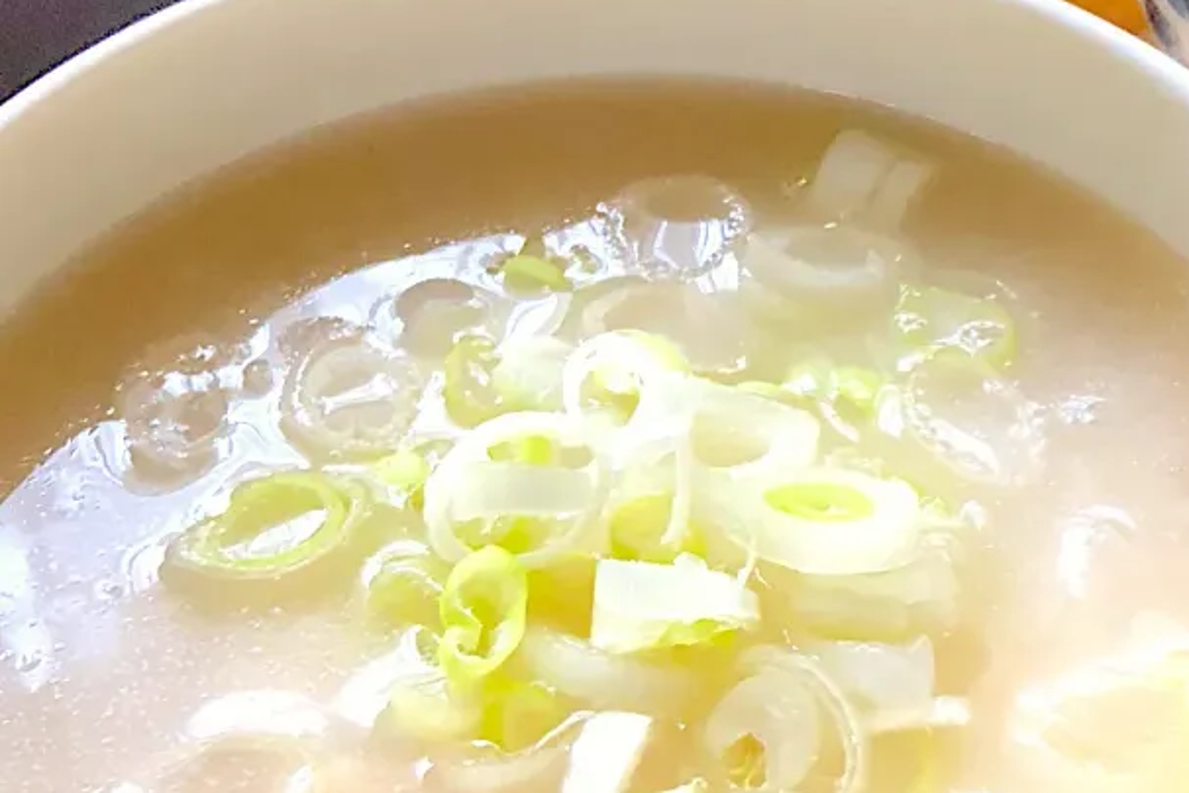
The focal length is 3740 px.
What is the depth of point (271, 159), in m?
0.341
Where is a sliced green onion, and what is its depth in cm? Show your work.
Location: (819, 519)
Edge pixels: (707, 499), (921, 532)
Size in the image = sqrt((921 - 707)**2 + (532 - 499)**2) = 217 px
Actual size ~ 1.8 cm
Distance from the camera = focal length * actual size / size in the image = 3740 * 1.8 / 217 = 31.0 cm
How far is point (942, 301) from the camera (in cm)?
33.6
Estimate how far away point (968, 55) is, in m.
0.343
